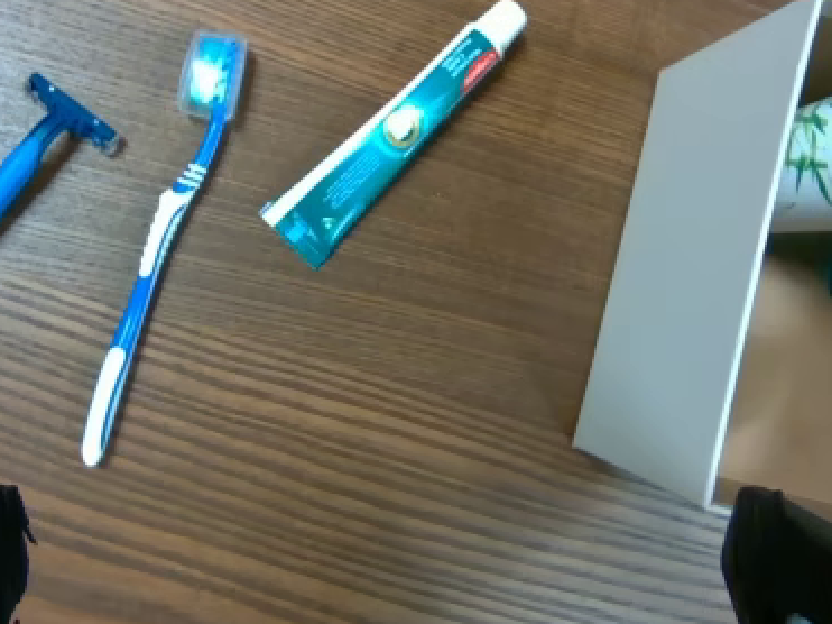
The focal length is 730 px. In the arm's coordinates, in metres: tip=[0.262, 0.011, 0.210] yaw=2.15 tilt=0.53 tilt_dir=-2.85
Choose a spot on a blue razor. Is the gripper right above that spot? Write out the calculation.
Blue razor: at (68, 117)
Where the gripper would land: (293, 370)
Gap right in the picture: about -0.092 m
Gap up in the picture: about 0.102 m
Picture right, in the arm's axes = (cos(yaw), sin(yaw)) = (cos(2.15), sin(2.15)) = (-0.547, 0.837)
Picture up, in the arm's axes = (-sin(yaw), cos(yaw)) = (-0.837, -0.547)
Move = gap right * picture right + gap up * picture up = -0.092 * (-0.547, 0.837) + 0.102 * (-0.837, -0.547) = (-0.035, -0.133) m
New position = tip + move = (0.262, 0.011) + (-0.035, -0.133) = (0.227, -0.122) m
Length of the move = sqrt((-0.035)^2 + (-0.133)^2) = 0.138 m
Lined up (within 0.02 m)? 0.138 >= 0.02, so no
